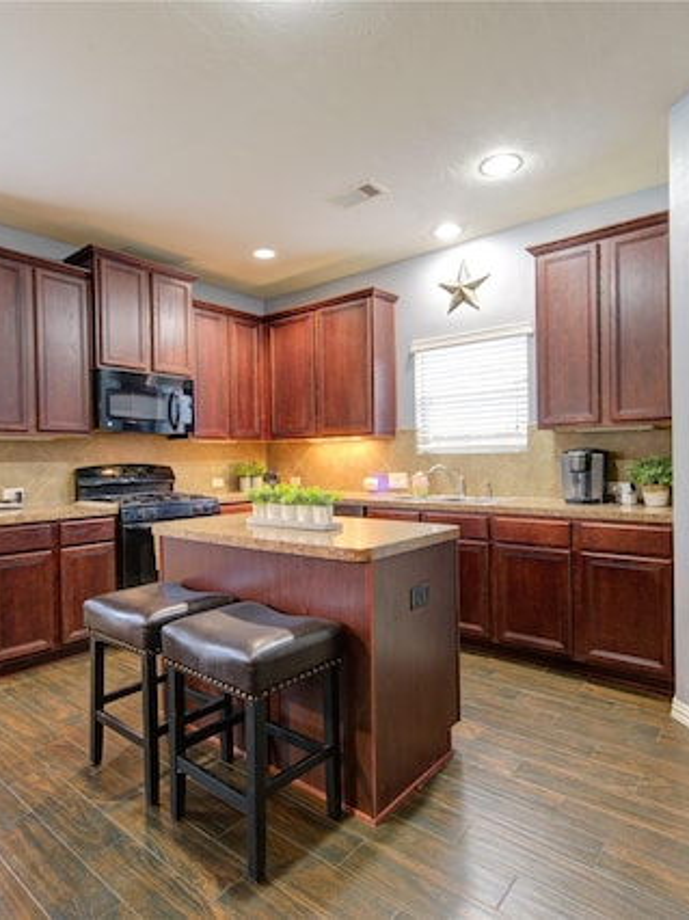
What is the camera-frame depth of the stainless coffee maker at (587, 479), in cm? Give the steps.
Opposite edges: (584, 448), (584, 503)
Real size parallel to the image plane ≈ 33.3 cm
Apparent size = 503 - 448 = 55 px
Focal length ≈ 570 px
Distance = focal length * real size / apparent size = 570 * 33.3 / 55 = 345.1 cm
